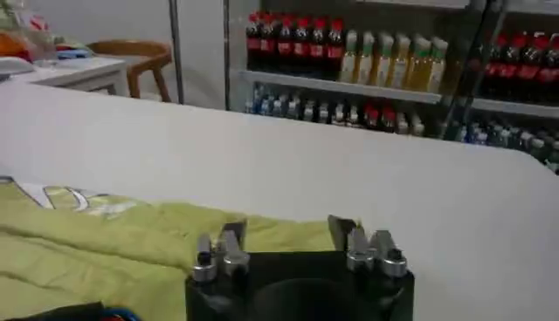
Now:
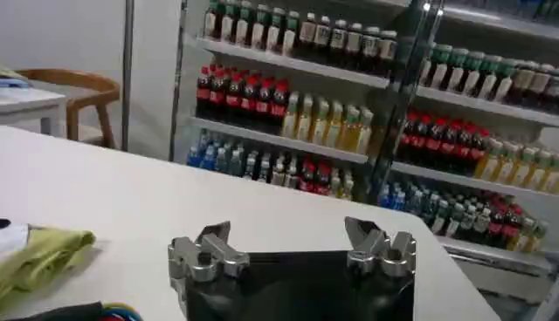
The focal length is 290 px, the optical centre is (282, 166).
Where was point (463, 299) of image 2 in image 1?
out of view
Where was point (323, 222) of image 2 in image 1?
[407, 164]
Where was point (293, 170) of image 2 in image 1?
[353, 118]
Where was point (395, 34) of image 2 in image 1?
out of view
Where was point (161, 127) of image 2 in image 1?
[214, 87]
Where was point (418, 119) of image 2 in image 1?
[508, 44]
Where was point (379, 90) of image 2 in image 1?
[454, 13]
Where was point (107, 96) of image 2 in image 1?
[161, 59]
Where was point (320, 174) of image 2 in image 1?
[385, 119]
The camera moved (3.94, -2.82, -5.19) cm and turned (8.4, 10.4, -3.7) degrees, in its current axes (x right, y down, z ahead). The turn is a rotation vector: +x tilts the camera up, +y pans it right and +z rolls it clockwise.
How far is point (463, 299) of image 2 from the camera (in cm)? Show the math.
Same point in image 1: out of view, so can't triangulate
Depth by eye ~ 44.0 cm
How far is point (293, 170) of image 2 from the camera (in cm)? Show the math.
Same point in image 1: (353, 118)
Lens distortion: small
Without the rotation = (353, 118) rotated by (-8.4, -10.4, 3.7) degrees = (300, 165)
Parallax in x = 300 - 293 = 7 px, too small to triangulate
Depth by eye ~ 143.4 cm
